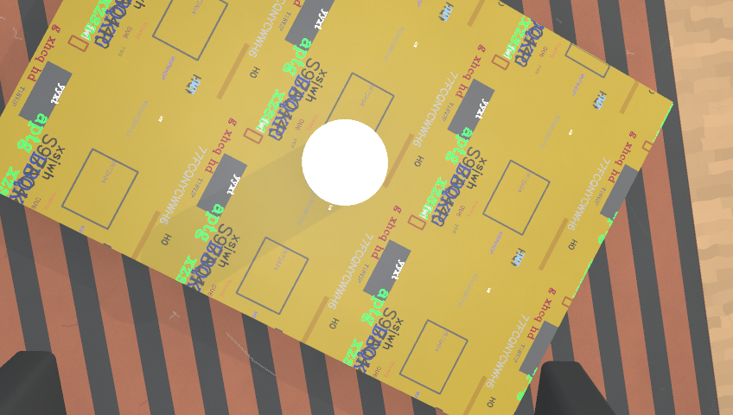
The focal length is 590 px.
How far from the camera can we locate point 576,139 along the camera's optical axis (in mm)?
250

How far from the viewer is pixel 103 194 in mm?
231

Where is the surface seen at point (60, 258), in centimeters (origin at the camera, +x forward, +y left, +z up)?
(24.3, 12.6, -2.1)

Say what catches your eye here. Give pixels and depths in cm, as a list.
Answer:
- book (239, 216): 23.6 cm
- cylinder (345, 162): 20.1 cm

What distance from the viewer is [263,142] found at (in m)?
0.236

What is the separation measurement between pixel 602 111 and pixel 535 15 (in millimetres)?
52

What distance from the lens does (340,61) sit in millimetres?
238

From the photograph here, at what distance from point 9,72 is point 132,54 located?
0.054 m

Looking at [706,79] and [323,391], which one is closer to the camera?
[323,391]

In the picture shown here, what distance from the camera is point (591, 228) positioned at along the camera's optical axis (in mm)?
252

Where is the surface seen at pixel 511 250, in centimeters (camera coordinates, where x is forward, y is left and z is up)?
(24.8, -6.1, -1.8)

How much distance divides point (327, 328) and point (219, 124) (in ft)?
0.306

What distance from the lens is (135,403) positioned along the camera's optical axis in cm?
24.8

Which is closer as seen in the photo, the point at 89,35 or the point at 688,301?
the point at 89,35

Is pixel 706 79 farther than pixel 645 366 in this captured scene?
Yes

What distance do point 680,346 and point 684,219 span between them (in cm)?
5.9

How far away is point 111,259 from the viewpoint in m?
0.245

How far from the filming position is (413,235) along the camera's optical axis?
9.60 inches
